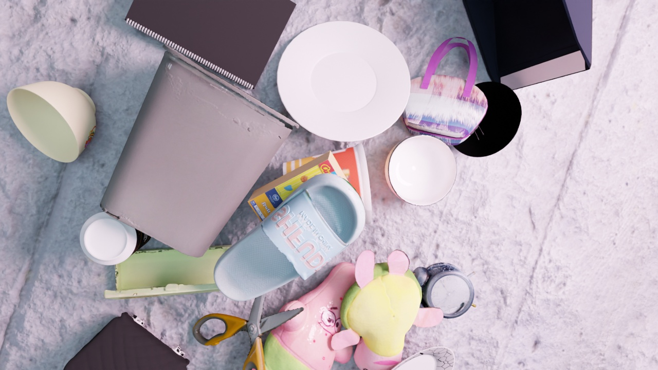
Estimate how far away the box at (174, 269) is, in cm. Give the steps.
Opposite edges: (103, 292), (216, 285)
Actual size ≈ 17.2 cm
Size in pixels = √((216 − 103)² + (292 − 285)²) = 113 px
Focal length ≈ 470 px
Depth = focal length × actual size ÷ size in pixels = 470 × 17.2 ÷ 113 = 71.5 cm
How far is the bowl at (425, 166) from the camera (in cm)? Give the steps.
Opposite edges: (384, 170), (456, 170)
Actual size ≈ 11.7 cm
Size in pixels = 456 − 384 = 72 px
Depth = focal length × actual size ÷ size in pixels = 470 × 11.7 ÷ 72 = 76.4 cm
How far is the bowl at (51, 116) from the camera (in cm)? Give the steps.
Opposite edges: (8, 110), (96, 110)
Actual size ≈ 12.6 cm
Size in pixels = 96 − 8 = 88 px
Depth = focal length × actual size ÷ size in pixels = 470 × 12.6 ÷ 88 = 67.3 cm
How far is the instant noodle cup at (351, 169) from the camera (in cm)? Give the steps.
Opposite edges: (282, 173), (368, 173)
Actual size ≈ 13.2 cm
Size in pixels = 368 − 282 = 86 px
Depth = focal length × actual size ÷ size in pixels = 470 × 13.2 ÷ 86 = 72.1 cm
